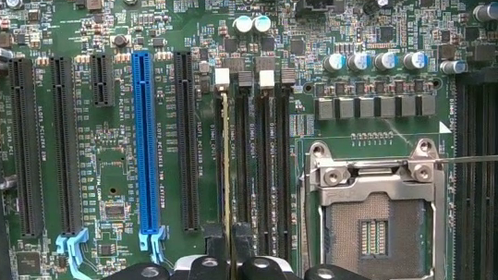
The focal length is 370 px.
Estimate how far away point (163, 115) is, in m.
0.187
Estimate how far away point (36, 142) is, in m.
0.186
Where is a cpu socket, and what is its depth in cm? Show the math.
Pixel: (373, 229)
Edge pixels: (306, 224), (446, 221)
Size in pixels = √((446 − 306)² + (224 − 221)²) = 140 px
Actual size ≈ 7.4 cm
Depth = focal length × actual size ÷ size in pixels = 370 × 7.4 ÷ 140 = 19.6 cm
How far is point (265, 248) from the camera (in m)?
0.189
